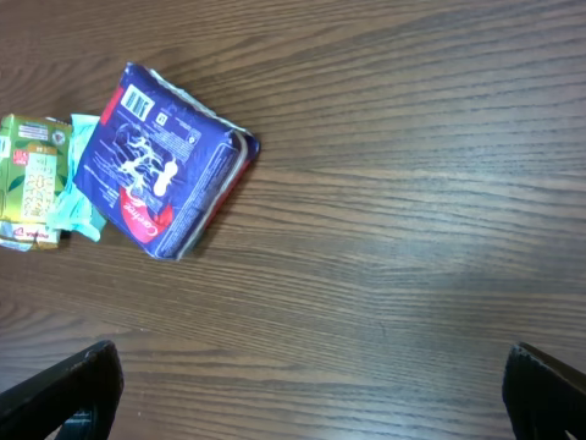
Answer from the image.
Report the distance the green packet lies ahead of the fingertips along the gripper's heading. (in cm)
31.2 centimeters.
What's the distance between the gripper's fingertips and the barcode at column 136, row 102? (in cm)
30.3 centimeters.
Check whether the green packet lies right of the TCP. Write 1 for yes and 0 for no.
0
